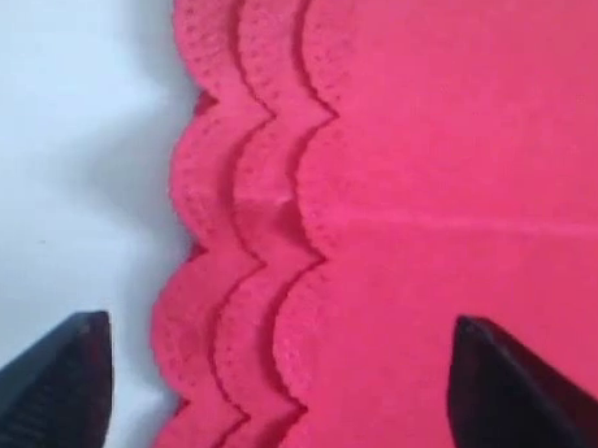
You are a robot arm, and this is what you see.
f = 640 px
Relative to the camera, the red cloth at x=493, y=103 sits at a depth of 0.165 metres.
Going straight from the red cloth at x=493, y=103 to the point at x=415, y=242 covers 0.041 metres.
The camera sees the point at x=447, y=300 at a depth of 0.167 metres.
The distance from the camera to the point at x=30, y=253 comes out to 0.143 metres.
